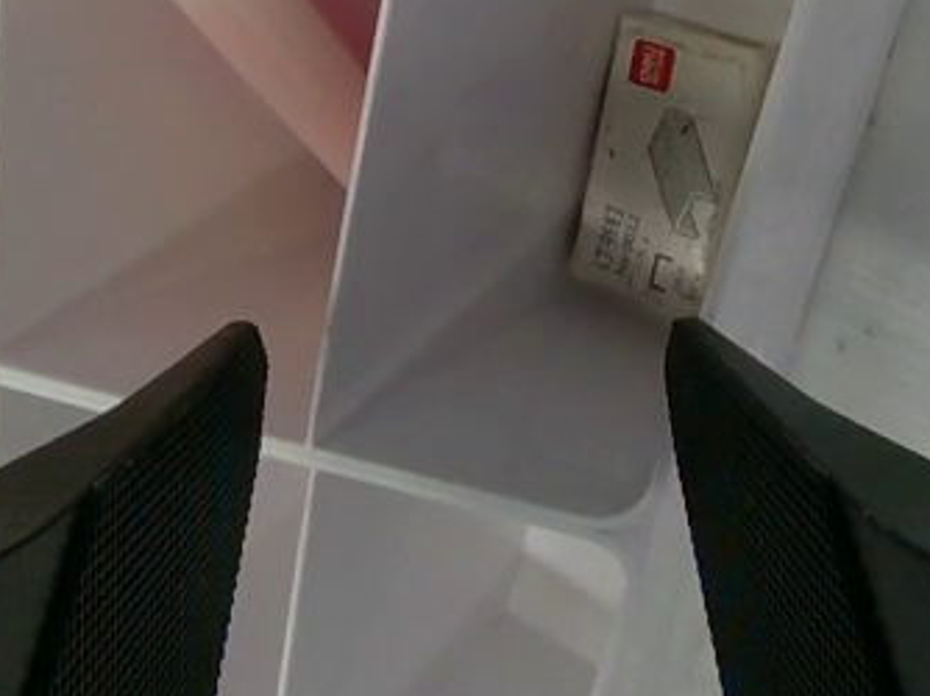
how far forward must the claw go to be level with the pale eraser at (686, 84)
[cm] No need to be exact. ~6 centimeters
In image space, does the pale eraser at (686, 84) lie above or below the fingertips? above
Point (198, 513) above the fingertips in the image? no
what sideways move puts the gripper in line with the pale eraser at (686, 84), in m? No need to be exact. right 0.04 meters
